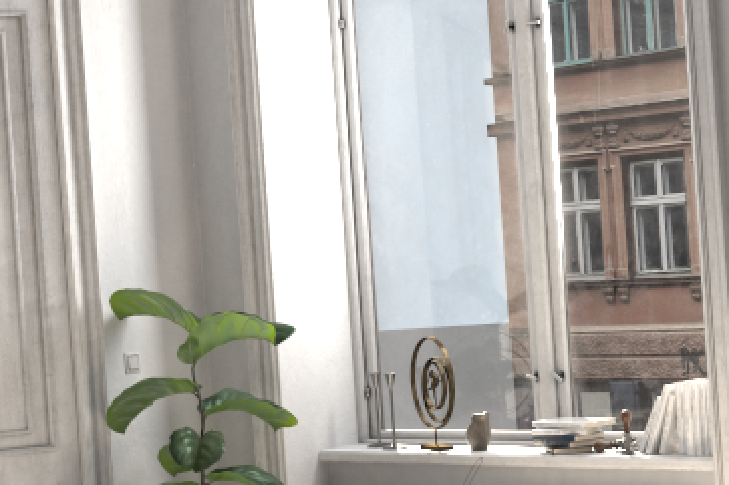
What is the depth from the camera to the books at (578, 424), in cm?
636.8
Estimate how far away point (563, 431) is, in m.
6.36
